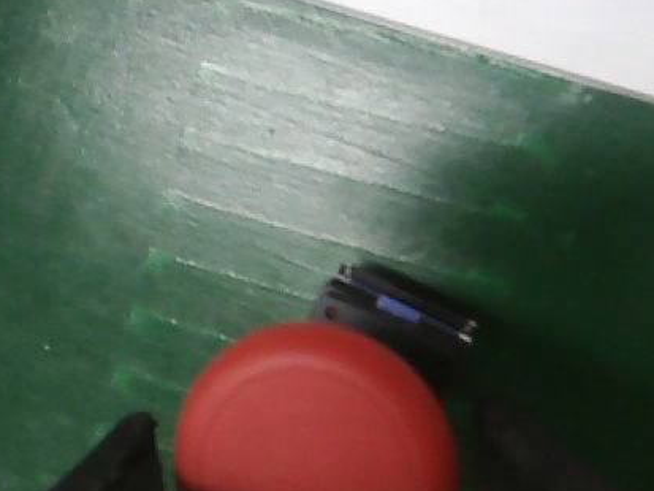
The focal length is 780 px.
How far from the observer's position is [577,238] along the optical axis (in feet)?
0.536

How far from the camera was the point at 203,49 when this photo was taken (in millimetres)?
178

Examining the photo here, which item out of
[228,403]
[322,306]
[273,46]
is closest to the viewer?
[228,403]

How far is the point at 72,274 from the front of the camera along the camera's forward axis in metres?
0.188

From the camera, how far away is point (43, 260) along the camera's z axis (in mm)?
189

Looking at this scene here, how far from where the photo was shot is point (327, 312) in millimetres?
152

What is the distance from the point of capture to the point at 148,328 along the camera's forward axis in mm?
185

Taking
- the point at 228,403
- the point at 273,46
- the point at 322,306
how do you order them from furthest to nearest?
1. the point at 273,46
2. the point at 322,306
3. the point at 228,403

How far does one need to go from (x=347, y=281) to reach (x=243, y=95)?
4.9cm

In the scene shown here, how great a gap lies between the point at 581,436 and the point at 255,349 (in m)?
0.091

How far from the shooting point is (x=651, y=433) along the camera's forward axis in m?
0.163

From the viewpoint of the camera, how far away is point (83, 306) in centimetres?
18.8

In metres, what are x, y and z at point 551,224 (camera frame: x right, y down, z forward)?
(0.047, -0.004, 0.164)

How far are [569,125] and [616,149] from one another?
0.011 metres

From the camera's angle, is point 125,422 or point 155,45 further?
point 155,45

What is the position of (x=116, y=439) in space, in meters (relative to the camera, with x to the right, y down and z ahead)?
(-0.028, 0.026, 0.102)

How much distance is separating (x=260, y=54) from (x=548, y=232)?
2.91 inches

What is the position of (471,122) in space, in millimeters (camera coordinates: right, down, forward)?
(30, -26, 167)

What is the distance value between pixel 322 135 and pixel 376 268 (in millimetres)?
32

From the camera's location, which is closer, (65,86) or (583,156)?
(583,156)

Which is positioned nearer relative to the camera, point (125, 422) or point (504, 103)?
point (125, 422)

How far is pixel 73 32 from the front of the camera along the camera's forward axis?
185 millimetres

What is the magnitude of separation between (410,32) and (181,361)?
0.091 metres
